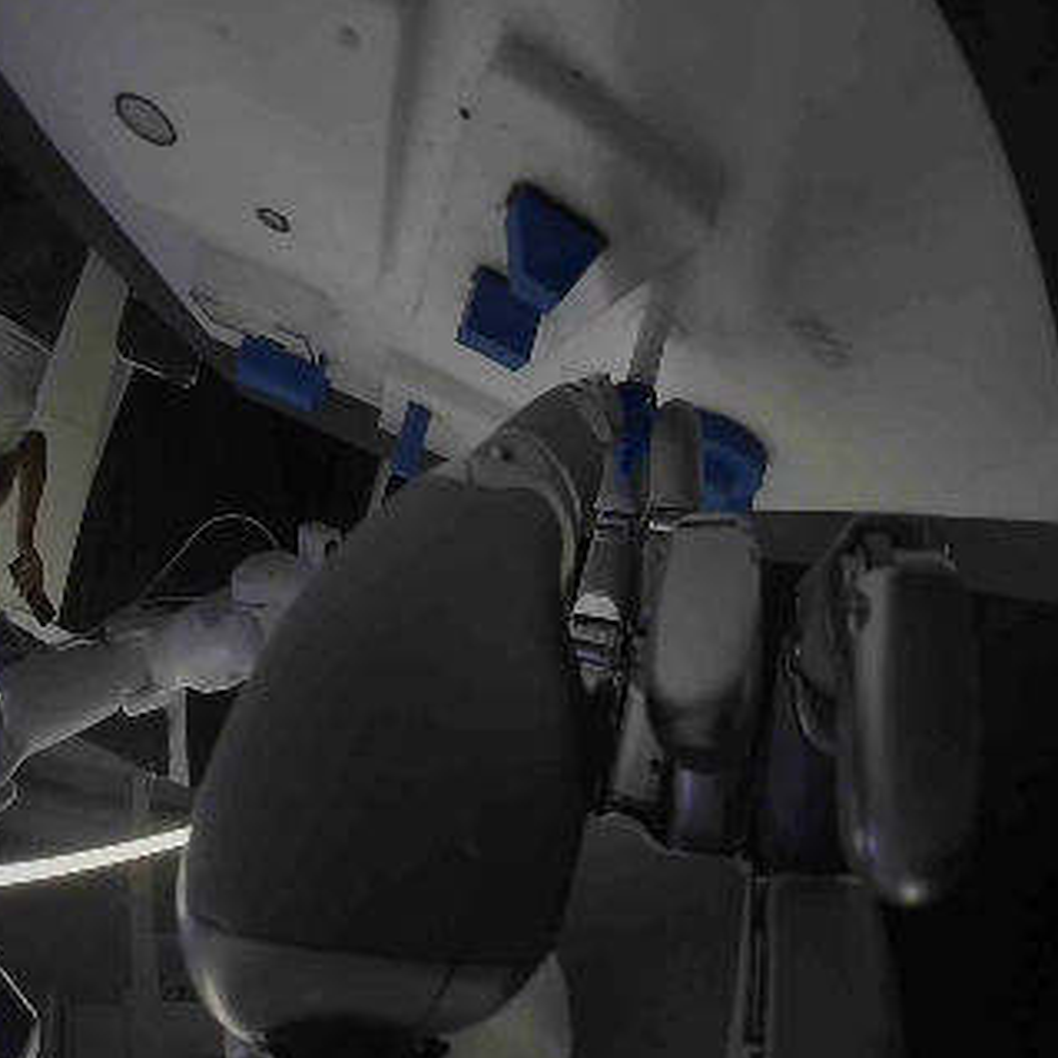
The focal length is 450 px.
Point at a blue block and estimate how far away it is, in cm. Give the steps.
Position in the image: (548, 247)
Edges: (509, 232), (578, 278)
Apparent size = sqrt((578 - 509)^2 + (278 - 232)^2) = 83 px
Physical size: about 1.7 cm
Distance = focal length * physical size / apparent size = 450 * 1.7 / 83 = 9.2 cm
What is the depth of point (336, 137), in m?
0.086
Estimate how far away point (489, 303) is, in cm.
12.2
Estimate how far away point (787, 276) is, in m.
0.089
